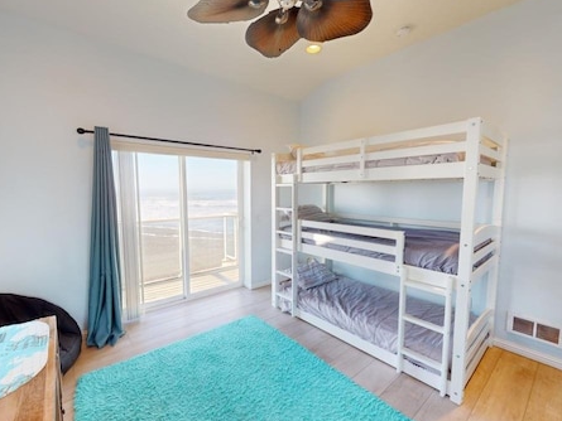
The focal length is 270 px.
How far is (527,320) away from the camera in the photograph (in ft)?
7.69

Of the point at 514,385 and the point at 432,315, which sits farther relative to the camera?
the point at 432,315

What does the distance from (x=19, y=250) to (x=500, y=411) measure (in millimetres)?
3712

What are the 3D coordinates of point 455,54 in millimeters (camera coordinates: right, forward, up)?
(1609, 2603, 1452)

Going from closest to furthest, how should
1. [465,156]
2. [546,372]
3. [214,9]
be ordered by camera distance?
[214,9] < [465,156] < [546,372]

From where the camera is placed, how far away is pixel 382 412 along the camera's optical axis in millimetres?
1725

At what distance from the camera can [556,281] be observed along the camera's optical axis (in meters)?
2.21

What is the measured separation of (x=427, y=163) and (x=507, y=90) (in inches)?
47.5

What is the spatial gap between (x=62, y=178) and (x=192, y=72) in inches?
68.0

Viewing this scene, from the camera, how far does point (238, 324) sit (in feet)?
8.97

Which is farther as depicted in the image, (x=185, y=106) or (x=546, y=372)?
(x=185, y=106)

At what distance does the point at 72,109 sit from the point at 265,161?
218 centimetres

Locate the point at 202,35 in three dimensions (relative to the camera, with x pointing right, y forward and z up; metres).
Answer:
(-0.75, 2.52, 1.65)

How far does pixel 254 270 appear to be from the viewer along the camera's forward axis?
3.75 meters

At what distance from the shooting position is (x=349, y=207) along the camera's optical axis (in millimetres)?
3521

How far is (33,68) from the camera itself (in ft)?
6.93

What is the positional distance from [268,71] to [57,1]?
1980mm

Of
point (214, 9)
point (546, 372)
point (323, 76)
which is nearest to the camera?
point (214, 9)

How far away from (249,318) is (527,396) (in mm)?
2233

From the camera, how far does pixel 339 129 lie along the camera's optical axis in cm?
361

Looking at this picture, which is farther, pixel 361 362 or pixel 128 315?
pixel 128 315

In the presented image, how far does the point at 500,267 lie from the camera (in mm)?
2457

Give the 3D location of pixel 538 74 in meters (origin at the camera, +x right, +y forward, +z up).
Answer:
(2.00, 2.21, 1.06)
